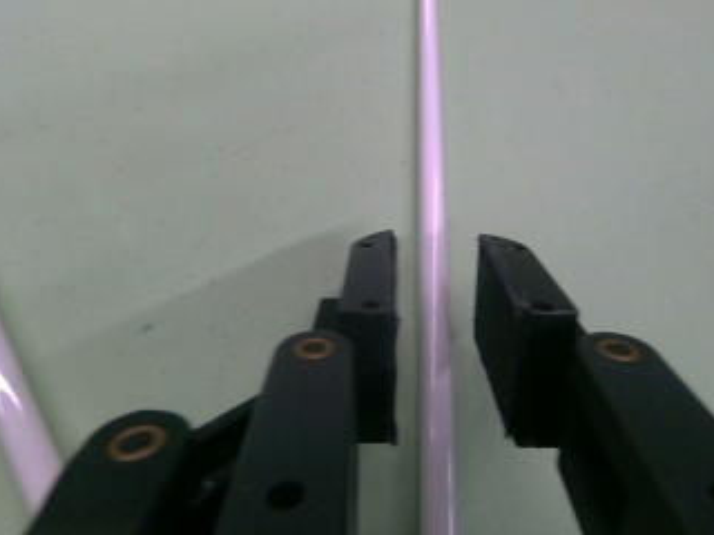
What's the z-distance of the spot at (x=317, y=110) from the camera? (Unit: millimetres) 124 millimetres.
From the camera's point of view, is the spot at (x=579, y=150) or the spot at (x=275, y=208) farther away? The spot at (x=579, y=150).
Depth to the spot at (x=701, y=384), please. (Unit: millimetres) 125 millimetres.
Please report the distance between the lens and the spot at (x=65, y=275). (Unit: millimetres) 101 millimetres.
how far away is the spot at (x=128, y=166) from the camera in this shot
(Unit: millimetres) 110 millimetres.
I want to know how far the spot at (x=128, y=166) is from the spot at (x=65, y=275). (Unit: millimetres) 27 millimetres.
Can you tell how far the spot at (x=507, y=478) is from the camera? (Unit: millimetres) 107 millimetres.
